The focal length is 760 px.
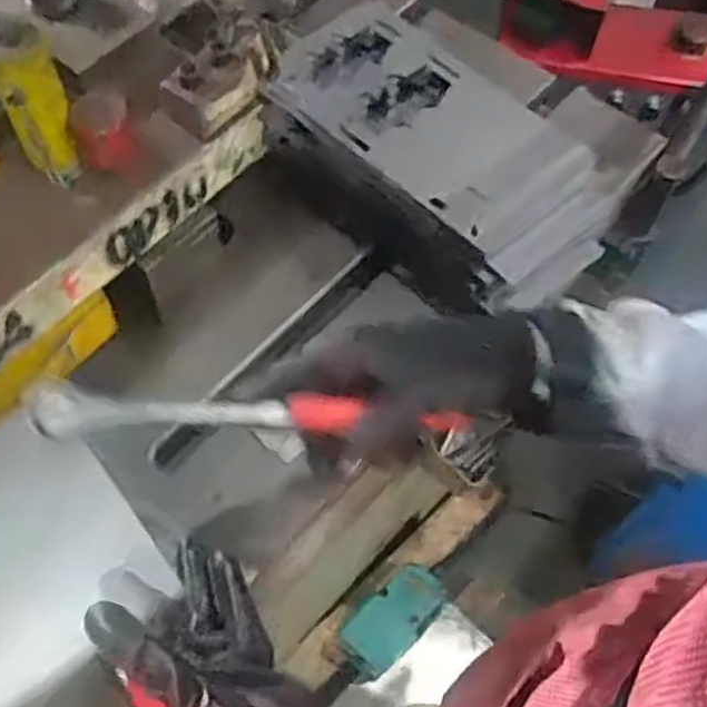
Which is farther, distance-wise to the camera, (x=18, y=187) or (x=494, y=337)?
(x=18, y=187)

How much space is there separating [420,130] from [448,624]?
37.40 inches

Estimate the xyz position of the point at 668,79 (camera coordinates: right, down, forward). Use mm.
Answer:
(472, -408, 1213)

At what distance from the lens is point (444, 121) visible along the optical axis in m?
0.667

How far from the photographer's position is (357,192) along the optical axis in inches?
27.03

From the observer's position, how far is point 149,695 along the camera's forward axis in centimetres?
33.0

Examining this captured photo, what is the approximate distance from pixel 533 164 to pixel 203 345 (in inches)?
12.29

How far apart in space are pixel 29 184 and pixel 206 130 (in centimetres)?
13.3

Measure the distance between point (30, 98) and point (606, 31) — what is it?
0.911 meters

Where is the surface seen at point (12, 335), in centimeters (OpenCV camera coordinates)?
(-23.7, -1.1, 52.1)

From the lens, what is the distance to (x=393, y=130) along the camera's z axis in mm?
667

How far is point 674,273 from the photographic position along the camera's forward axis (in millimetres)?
1562

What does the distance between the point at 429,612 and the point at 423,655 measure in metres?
0.100

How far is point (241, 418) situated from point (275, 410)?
18 mm

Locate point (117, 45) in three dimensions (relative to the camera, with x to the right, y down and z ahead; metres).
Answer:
(-0.184, -0.237, 0.602)

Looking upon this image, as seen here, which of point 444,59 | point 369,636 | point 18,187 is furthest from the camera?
point 369,636

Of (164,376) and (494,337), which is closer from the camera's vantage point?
(494,337)

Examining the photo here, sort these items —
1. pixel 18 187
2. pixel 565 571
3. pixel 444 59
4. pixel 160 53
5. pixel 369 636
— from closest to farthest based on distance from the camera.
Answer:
pixel 18 187 < pixel 160 53 < pixel 444 59 < pixel 369 636 < pixel 565 571

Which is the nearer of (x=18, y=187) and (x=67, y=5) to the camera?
(x=18, y=187)

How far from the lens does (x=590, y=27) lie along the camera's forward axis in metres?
1.207

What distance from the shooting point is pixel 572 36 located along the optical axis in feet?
3.969

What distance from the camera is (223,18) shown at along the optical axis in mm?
794

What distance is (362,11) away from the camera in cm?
72.6
